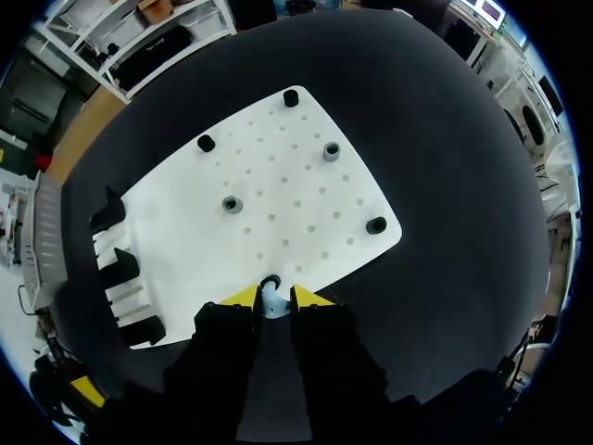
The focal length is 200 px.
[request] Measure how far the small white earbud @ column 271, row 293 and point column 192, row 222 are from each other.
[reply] 3.4 inches
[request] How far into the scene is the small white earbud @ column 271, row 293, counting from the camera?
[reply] 4.0 inches
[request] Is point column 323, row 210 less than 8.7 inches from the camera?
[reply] yep
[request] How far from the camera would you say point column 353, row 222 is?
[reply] 5.1 inches
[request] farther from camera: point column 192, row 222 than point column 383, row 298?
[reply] yep
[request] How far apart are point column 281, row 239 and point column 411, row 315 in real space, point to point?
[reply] 4.8 inches
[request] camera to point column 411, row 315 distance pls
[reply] 4.6 inches
